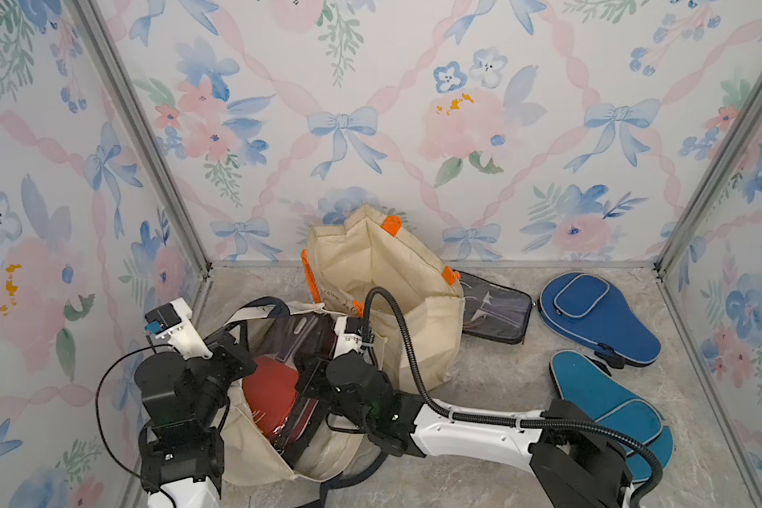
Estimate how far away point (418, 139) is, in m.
1.006
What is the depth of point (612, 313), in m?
1.097
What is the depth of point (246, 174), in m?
1.062
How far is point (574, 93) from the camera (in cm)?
92.6
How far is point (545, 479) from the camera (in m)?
0.514
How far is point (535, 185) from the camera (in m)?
1.099
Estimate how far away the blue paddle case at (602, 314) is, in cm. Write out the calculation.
Opposite edges: (543, 284), (661, 345)
Physical size ≈ 28.6 cm
Apparent size = √((661 − 543)² + (345 − 284)²) = 133 px
Focal length ≈ 480 px
Distance = focal length × physical size / apparent size = 480 × 28.6 / 133 = 103.2 cm
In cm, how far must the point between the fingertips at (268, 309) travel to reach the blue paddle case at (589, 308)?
70.9
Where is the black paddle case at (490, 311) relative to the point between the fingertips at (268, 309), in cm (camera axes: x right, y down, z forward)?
40.7, 0.0, 36.1
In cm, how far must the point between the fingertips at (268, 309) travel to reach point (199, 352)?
12.9
